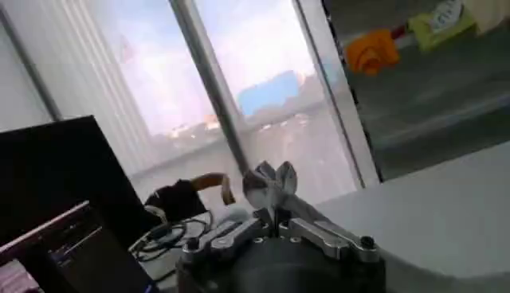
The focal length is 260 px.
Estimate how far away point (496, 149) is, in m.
0.56
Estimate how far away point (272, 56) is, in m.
1.67
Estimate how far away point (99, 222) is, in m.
0.48
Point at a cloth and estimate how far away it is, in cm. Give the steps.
Position in the image: (370, 52)
Endpoints: (363, 36), (380, 69)
Size in the image = √((380 − 363)² + (69 − 36)²) = 37 px
Real size ≈ 14.9 cm
Distance from the camera = focal length × real size / size in the image = 260 × 14.9 / 37 = 104.7 cm
